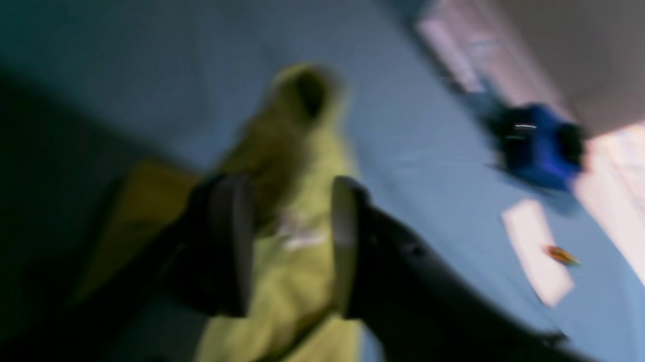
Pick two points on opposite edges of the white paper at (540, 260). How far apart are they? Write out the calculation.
Physical size ≈ 15.5 cm
Opposite edges: (517, 204), (558, 301)
Size in the image = √((558 - 517)² + (301 - 204)²) = 105 px
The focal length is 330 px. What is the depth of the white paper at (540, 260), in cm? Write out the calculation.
Distance from the camera = focal length · physical size / size in the image = 330 · 15.5 / 105 = 48.7 cm
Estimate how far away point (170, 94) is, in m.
0.26
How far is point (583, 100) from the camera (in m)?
0.57
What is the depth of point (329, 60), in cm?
34.1
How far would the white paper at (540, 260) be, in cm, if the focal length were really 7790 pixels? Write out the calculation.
Distance from the camera = focal length · physical size / size in the image = 7790 · 15.5 / 105 = 1150.0 cm
